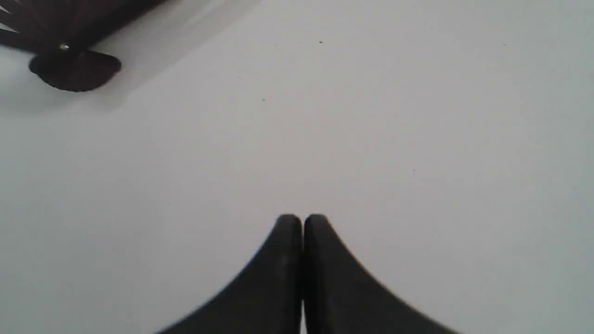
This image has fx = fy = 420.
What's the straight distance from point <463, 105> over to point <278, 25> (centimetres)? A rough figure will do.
14 centimetres.

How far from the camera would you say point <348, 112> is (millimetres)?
286 millimetres.

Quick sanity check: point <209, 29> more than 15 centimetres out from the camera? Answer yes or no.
Yes.

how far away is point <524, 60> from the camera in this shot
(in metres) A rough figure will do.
0.29 metres.

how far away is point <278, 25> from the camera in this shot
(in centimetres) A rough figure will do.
29 centimetres.

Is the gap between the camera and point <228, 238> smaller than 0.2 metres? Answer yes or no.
No.

